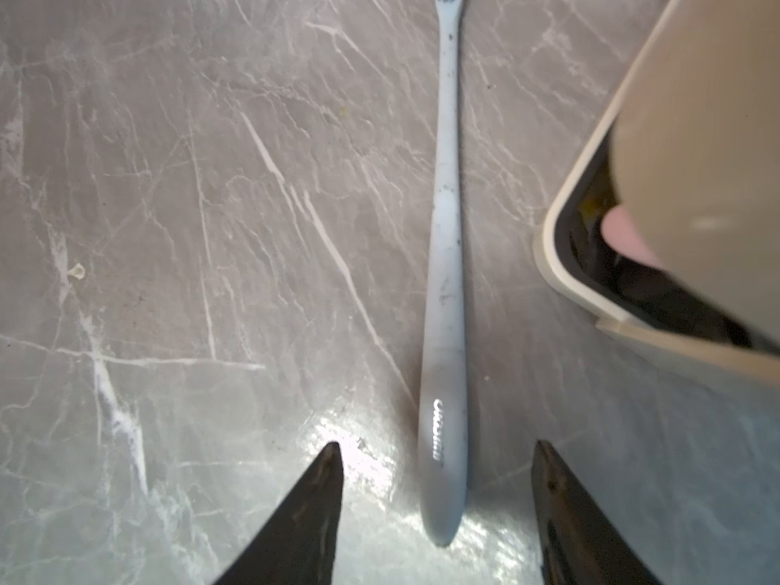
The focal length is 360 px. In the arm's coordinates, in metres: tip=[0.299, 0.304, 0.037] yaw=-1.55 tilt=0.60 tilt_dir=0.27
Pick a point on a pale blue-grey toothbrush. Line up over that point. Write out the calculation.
Pale blue-grey toothbrush: pixel (443, 367)
Where the gripper would land: (447, 440)
Offset right in the picture ≈ -0.002 m
Offset up in the picture ≈ 0.020 m
Picture right, in the arm's axes = (cos(yaw), sin(yaw)) = (cos(-1.55), sin(-1.55)) = (0.021, -1.000)
Picture up, in the arm's axes = (-sin(yaw), cos(yaw)) = (1.000, 0.021)
Move = offset right × picture right + offset up × picture up = -0.002 × (0.021, -1.000) + 0.020 × (1.000, 0.021) = (0.020, 0.002) m
New position = tip + move = (0.299, 0.304) + (0.020, 0.002) = (0.319, 0.306) m
Length of the move = √(0.020² + 0.002²) = 0.02010 m
Lined up before the move (within 0.02 m)? 0.02010 ≥ 0.02, so no
